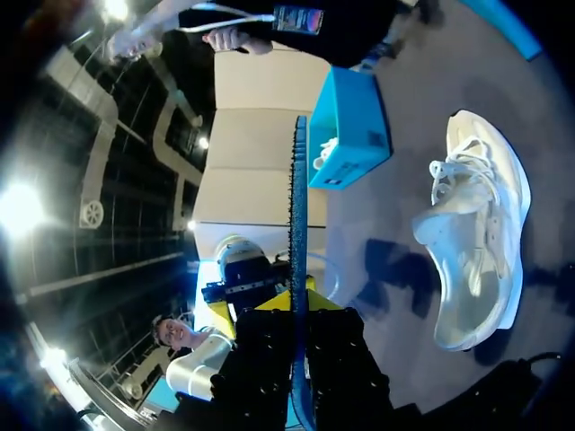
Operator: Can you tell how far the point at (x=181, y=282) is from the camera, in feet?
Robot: 16.9 ft
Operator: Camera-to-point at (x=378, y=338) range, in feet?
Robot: 1.3 ft
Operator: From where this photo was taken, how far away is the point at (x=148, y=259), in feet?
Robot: 12.5 ft
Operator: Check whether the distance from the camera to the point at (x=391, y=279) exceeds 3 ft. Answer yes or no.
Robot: no
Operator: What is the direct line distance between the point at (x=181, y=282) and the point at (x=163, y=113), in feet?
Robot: 16.8 ft
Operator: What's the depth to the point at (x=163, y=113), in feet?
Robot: 10.6 ft
